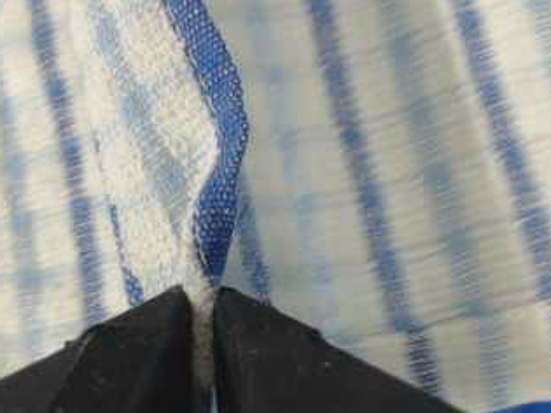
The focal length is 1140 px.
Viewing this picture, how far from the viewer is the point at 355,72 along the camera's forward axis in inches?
8.93

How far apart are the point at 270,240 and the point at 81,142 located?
4.4 cm

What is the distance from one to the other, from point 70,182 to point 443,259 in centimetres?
7.6

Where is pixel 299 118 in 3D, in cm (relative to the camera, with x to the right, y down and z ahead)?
(0.5, -1.8, 22.4)

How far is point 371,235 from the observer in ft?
0.717

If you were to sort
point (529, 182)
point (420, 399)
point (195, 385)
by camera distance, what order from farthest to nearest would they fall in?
point (529, 182), point (195, 385), point (420, 399)

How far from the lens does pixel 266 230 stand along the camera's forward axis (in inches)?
8.58

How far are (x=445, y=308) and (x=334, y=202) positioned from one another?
0.099 feet

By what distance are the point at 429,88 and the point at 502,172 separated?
0.023 metres

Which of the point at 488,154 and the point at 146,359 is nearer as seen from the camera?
the point at 146,359

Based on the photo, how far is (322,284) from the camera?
0.216 meters

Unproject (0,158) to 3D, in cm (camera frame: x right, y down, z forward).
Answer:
(-5.8, -1.0, 23.1)

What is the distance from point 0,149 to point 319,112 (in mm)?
67

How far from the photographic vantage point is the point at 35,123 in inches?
9.07

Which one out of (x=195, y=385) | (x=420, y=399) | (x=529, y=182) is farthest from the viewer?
(x=529, y=182)

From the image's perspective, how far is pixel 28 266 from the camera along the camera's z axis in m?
0.223

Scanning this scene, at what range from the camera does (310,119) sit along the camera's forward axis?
0.224 metres

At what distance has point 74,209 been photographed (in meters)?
0.222

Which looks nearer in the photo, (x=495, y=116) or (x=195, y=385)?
(x=195, y=385)

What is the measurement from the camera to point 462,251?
0.215 metres

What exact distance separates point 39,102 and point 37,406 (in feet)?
0.471

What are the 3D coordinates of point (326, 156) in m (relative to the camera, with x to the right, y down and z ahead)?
(0.010, -0.010, 0.222)

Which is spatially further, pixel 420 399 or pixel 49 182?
pixel 49 182
